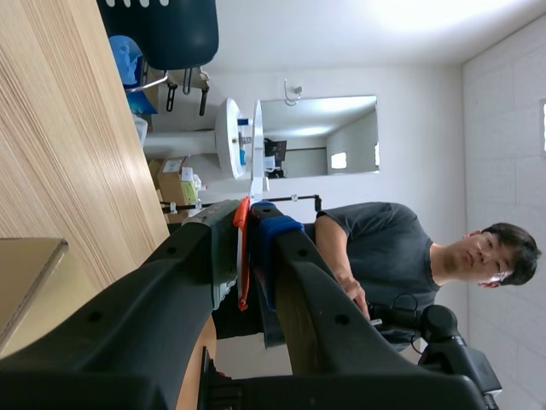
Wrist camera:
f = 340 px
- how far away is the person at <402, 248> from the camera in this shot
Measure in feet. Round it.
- 3 feet.
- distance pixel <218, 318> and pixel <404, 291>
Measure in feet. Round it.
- 2 feet.
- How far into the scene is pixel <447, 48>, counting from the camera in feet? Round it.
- 8 feet.
